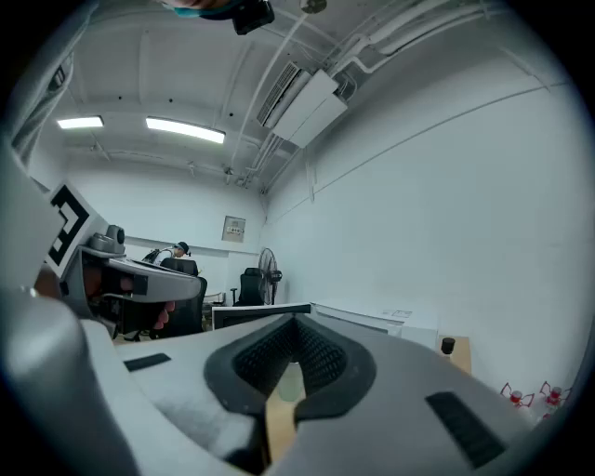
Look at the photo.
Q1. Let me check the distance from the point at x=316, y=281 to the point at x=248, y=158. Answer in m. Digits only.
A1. 2.62

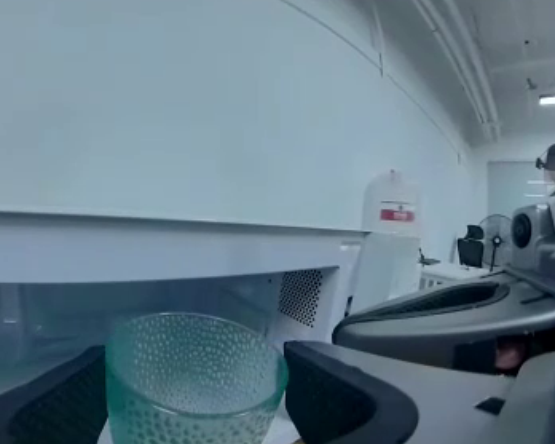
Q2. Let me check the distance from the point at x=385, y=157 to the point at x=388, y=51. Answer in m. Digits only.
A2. 0.93

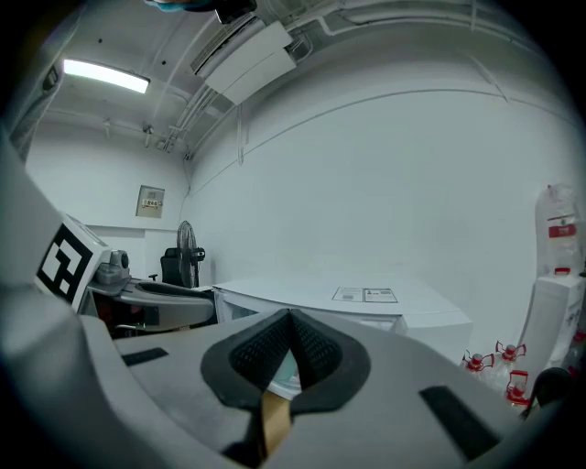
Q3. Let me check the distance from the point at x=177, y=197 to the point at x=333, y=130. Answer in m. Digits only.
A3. 2.71

